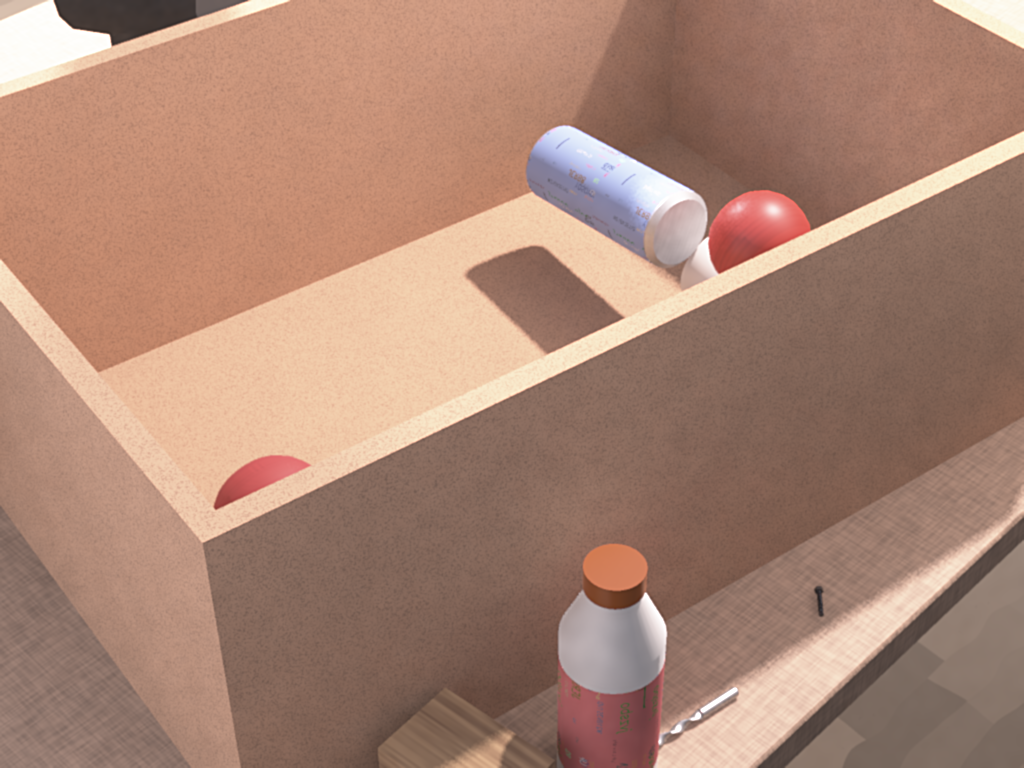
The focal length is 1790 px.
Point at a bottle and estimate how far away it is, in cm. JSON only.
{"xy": [610, 666], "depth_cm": 84.5}
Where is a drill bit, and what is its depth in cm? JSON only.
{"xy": [700, 713], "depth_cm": 95.3}
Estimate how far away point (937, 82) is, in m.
1.127
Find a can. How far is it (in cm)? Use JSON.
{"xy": [617, 196], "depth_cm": 115.7}
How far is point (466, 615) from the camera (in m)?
0.891
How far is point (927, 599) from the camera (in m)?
1.020
